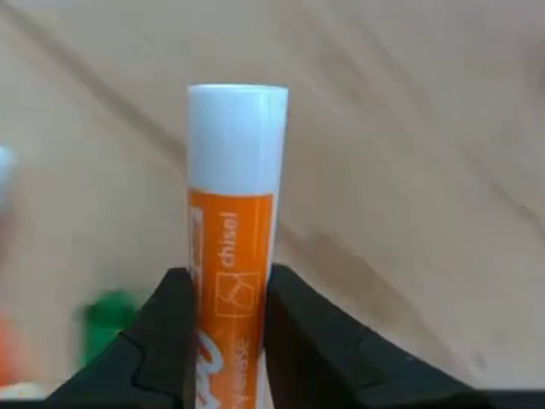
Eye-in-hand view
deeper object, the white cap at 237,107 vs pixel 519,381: pixel 519,381
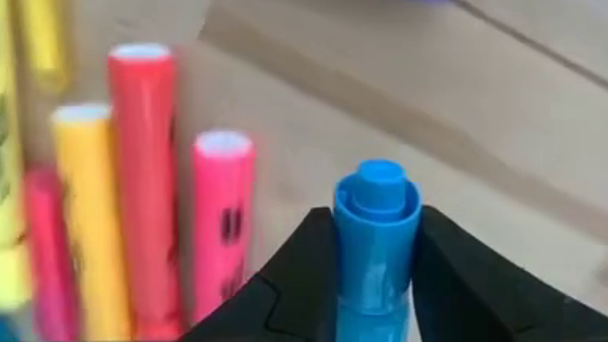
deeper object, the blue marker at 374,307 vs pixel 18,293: pixel 18,293
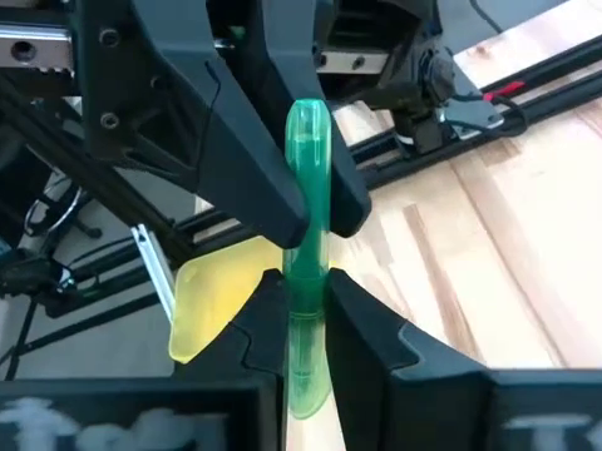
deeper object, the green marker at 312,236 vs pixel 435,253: pixel 435,253
